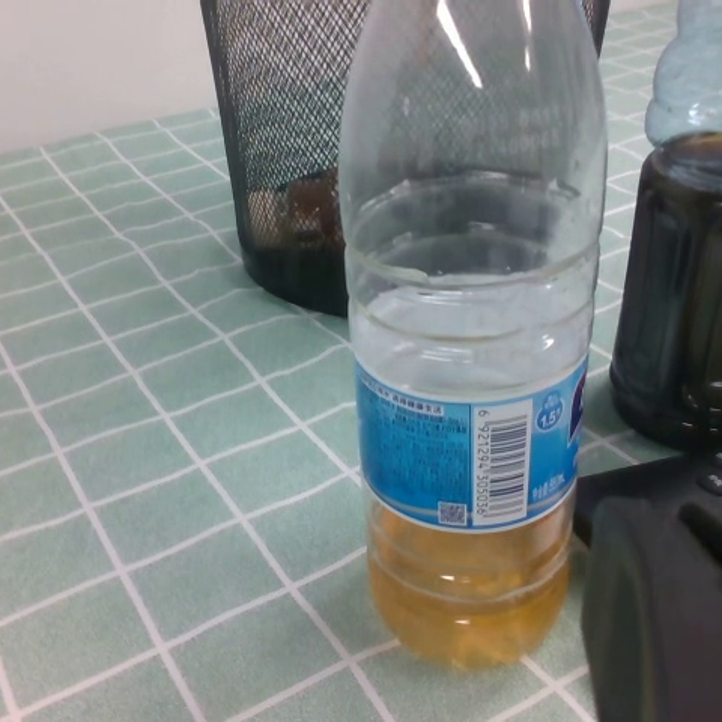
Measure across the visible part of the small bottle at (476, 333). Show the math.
Physical size ≈ 5.8 cm
Edges: (352, 333), (588, 333)
Apparent size = 588 − 352 = 236 px
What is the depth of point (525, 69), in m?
0.194
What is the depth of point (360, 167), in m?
0.208
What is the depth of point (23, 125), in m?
0.682
